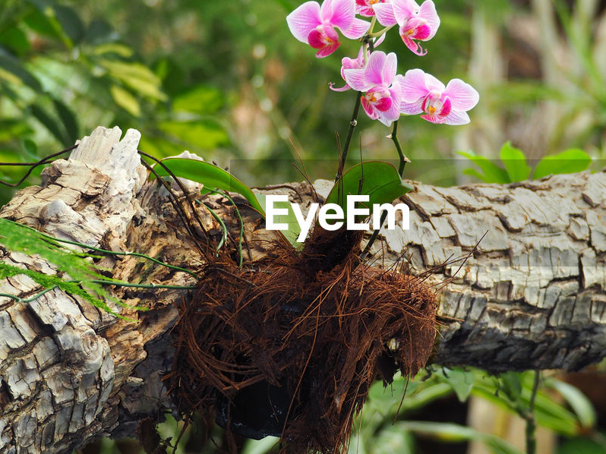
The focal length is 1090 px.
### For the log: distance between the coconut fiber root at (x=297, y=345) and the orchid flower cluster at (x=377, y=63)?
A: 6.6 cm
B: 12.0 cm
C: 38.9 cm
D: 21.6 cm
D

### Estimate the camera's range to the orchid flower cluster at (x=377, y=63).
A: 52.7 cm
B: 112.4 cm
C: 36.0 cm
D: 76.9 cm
D

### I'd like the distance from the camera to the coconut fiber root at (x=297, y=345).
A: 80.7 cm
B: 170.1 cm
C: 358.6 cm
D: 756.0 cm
A

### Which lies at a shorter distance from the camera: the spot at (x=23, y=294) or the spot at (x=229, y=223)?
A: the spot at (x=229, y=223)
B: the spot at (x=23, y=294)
B

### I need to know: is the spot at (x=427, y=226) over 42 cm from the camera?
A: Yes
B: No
A

